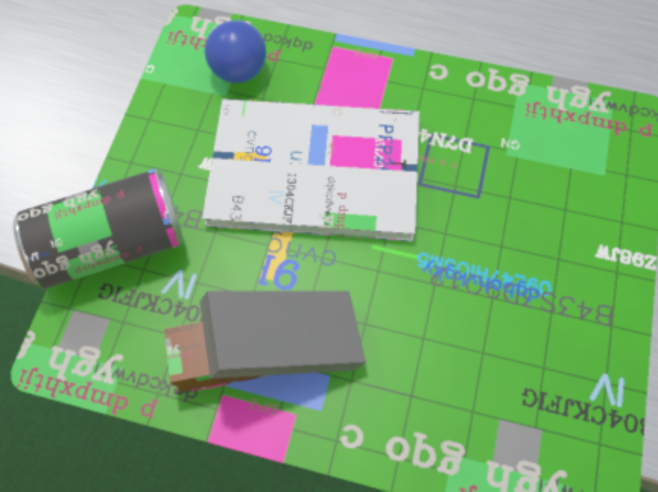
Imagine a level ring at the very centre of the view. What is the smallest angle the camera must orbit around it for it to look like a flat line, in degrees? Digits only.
66
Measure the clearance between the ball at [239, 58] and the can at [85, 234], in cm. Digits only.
11.6
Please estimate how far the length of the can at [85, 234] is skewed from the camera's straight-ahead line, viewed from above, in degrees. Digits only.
70
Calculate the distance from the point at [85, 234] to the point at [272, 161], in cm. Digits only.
17.3
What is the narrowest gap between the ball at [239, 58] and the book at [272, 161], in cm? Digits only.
1.8
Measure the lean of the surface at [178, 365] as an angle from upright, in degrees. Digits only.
90
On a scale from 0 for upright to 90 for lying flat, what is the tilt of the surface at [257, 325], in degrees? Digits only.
63
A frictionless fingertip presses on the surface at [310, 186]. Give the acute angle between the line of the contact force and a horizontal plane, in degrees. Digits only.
90
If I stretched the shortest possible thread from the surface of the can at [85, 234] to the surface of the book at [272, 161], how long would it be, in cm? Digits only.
2.0
